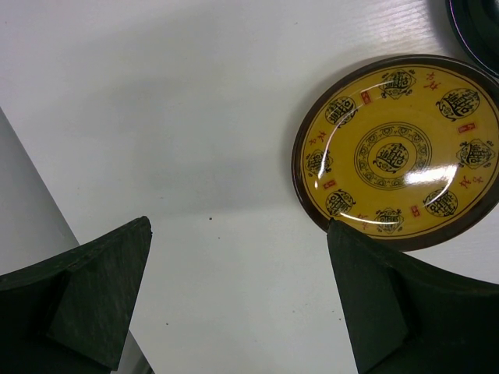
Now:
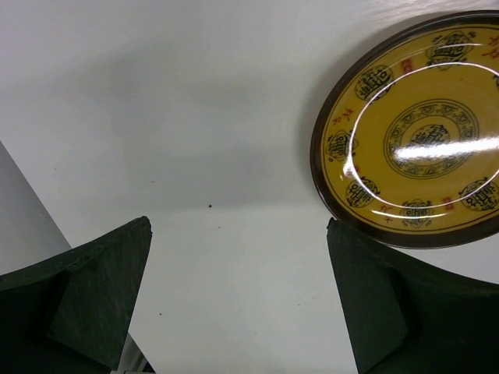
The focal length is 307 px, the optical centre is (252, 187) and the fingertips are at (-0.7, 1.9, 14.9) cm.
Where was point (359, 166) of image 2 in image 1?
[335, 180]
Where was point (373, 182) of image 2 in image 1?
[348, 194]
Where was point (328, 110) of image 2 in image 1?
[304, 132]
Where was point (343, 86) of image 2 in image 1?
[314, 113]
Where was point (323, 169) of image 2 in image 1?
[304, 183]
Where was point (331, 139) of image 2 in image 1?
[309, 157]
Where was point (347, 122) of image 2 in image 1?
[321, 143]
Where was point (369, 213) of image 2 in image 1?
[347, 221]
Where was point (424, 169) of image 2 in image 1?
[391, 181]
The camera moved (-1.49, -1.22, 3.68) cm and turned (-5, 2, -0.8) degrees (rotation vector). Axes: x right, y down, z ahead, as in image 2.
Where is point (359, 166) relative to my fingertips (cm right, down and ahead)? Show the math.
Same point in image 1: (335, 180)
Lens distortion: small
With the camera's turn undone = (335, 180) rotated by (5, -2, 0.8) degrees = (324, 154)
Parallax in x = 324 - 359 = -35 px
Pixels from centre = 324 - 252 = 72 px
Depth = (focal length · move right - pixels from centre · move ahead) / parallax = (307 · (-1.49) - 72 · 3.68) / (-35) = (-457.43 - 264.96) / (-35) = -722.39 / (-35) = 20.6 cm
Right of the camera = (x - centre x) · depth / focal length = (359 - 252) · 20.6 / 307 = 7.2 cm
Down from the camera = (y - centre y) · depth / focal length = (166 - 187) · 20.6 / 307 = -1.4 cm
From the fingertips = (right, down, depth) - fingertips = (7.2, -1.4, 20.6) - (-0.7, 1.9, 14.9) = (7.9, -3.3, 5.7) cm
Between the fingers? no
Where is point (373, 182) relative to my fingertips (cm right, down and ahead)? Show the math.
Same point in image 1: (348, 194)
Lens distortion: small
With the camera's turn undone = (348, 194) rotated by (5, -2, 0.8) degrees = (337, 168)
Parallax in x = 337 - 373 = -36 px
Pixels from centre = 337 - 252 = 85 px
Depth = (focal length · move right - pixels from centre · move ahead) / parallax = (307 · (-1.49) - 85 · 3.68) / (-36) = (-457.43 - 312.8) / (-36) = -770.23 / (-36) = 21.4 cm
Right of the camera = (x - centre x) · depth / focal length = (373 - 252) · 21.4 / 307 = 8.4 cm
Down from the camera = (y - centre y) · depth / focal length = (182 - 187) · 21.4 / 307 = -0.3 cm
From the fingertips = (right, down, depth) - fingertips = (8.4, -0.3, 21.4) - (-0.7, 1.9, 14.9) = (9.1, -2.2, 6.5) cm
Between the fingers? no
